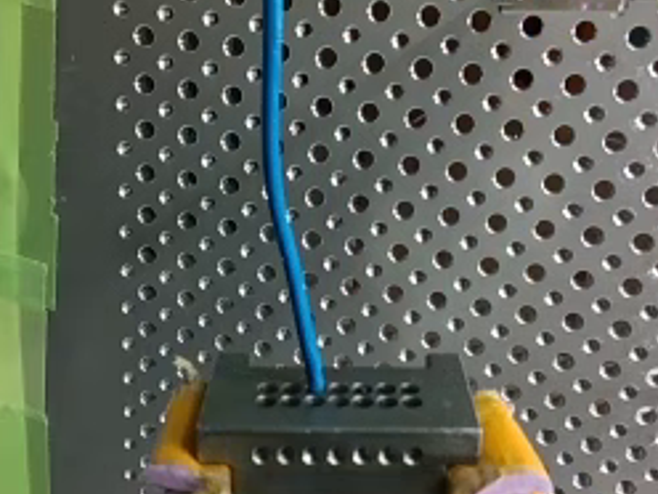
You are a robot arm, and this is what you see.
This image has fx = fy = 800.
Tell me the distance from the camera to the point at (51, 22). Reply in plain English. That's 14.0 inches.
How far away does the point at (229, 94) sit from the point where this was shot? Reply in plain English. The depth is 13.8 inches.
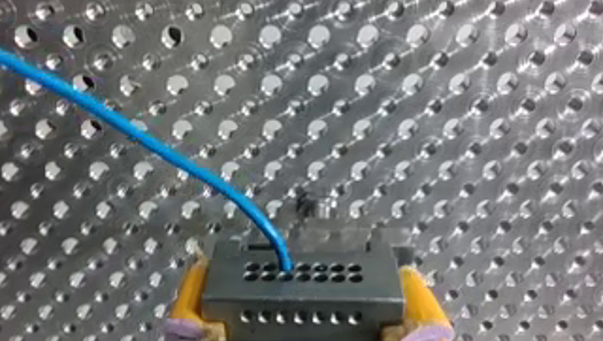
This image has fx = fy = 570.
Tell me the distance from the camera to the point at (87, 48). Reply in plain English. That's 9.2 inches.
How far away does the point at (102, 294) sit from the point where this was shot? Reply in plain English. The depth is 11.3 inches.
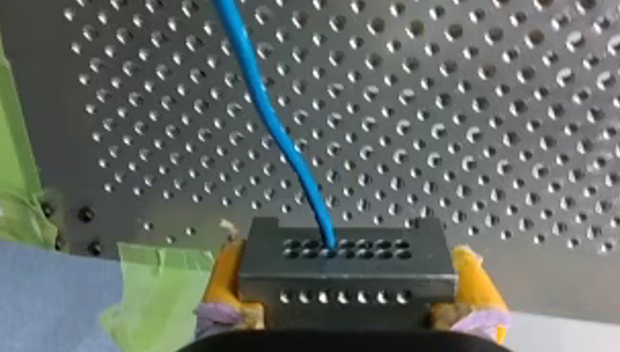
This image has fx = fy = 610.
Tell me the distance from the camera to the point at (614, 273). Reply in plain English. That's 14.7 inches.
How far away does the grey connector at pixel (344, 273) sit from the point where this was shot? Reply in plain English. The depth is 4.8 inches.
